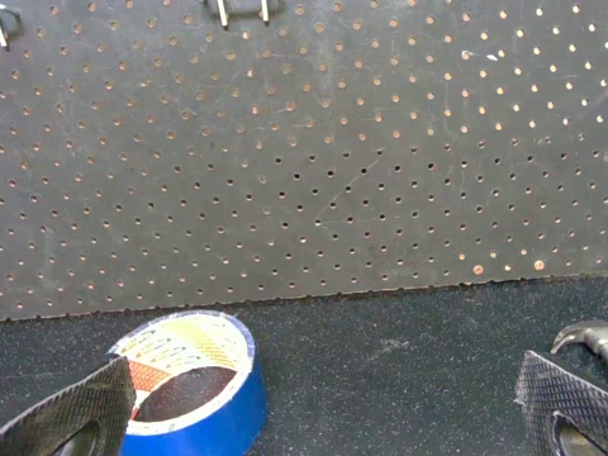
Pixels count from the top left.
Determine the lateral and vertical displacement of the end effector required to align it with the blue tape roll at pixel <189, 380> in the gripper's own frame. No need to be exact.
Answer:
Slide 4 inches to the left and 6 inches down.
how far left-right is the small hammer at pixel <607, 345> relative to the hand
No need to be exact.
Answer:
For the small hammer at pixel <607, 345>: 7 inches to the right.
camera to the small hammer at pixel <607, 345> distance pls
No need to be exact.
Answer:
It's 11 inches away.
The blue tape roll at pixel <189, 380>: how far in front of the fingers, along the direction the hand points? No need to be exact.
Answer:
Estimated 5 inches.
